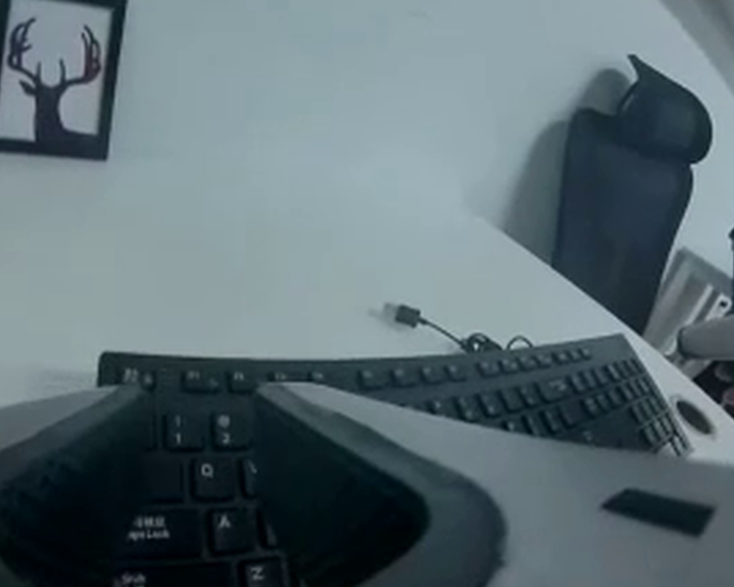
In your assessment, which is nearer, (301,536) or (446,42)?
(301,536)

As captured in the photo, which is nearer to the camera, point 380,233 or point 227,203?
point 227,203

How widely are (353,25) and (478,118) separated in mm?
301

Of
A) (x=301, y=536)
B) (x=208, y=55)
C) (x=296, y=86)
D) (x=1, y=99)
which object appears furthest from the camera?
(x=296, y=86)

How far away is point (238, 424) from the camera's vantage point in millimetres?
167

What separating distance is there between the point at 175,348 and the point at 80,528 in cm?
16.6

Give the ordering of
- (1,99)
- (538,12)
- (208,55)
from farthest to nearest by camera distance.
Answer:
(538,12) → (208,55) → (1,99)

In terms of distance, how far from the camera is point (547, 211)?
3.145ft

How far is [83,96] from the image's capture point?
0.340 m

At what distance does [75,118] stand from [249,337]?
33.0 centimetres

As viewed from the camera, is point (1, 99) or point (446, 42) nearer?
point (1, 99)

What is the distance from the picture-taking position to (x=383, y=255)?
464 millimetres

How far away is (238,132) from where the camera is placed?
0.498m

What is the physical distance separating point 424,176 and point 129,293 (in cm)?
56.8

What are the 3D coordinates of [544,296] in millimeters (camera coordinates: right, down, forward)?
(223, 9, 551)

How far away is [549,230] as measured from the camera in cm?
100.0

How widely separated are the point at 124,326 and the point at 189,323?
0.143 ft

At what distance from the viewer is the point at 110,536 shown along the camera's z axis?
0.090m

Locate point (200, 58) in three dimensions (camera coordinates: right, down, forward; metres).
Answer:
(-0.188, -0.283, 0.415)

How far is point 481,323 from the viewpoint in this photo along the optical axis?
419 millimetres

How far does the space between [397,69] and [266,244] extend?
369 millimetres

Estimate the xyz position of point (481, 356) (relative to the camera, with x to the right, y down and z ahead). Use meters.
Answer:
(0.077, 0.042, 0.298)

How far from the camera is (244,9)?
16.08 inches
